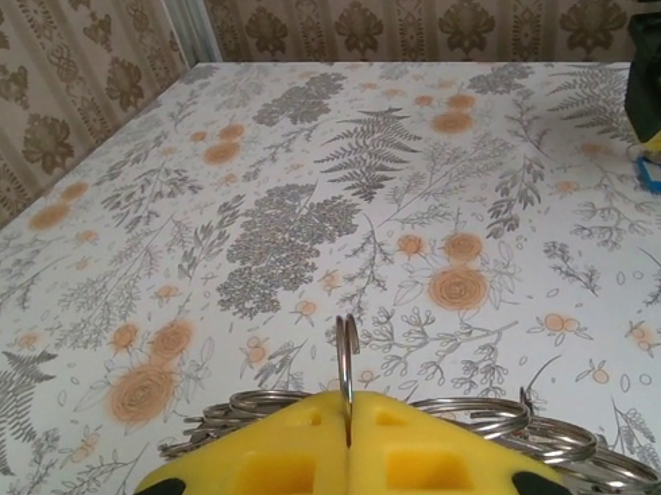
**Which is the closer of the two, point (622, 208) or point (84, 140)?**
point (622, 208)

**Distance, point (49, 429) to point (101, 0)? In mm, please. Roughly is fine. Number only.**
528

**How far is point (607, 283) away from point (64, 297)? In mm, please. Roughly is fine. Number only.**
409

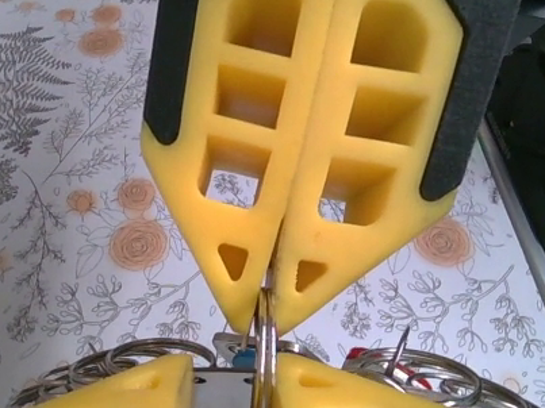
**Which is the closer of the two, point (84, 350) or point (471, 172)?**
point (84, 350)

**Distance, point (84, 350) to point (95, 122)? In mm, please. Roughly is fine. Number only.**
185

**How far is point (208, 141) away from point (471, 172)? In mm, please. Roughly is fine. Number only.**
353

